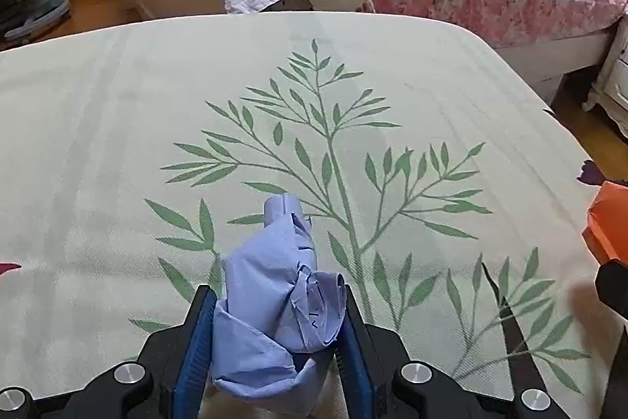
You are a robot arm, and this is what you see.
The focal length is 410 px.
The blue paper located at x=279, y=318 is approximately 0.03 m in width.
The blue paper located at x=279, y=318 sits 0.10 m from the camera.
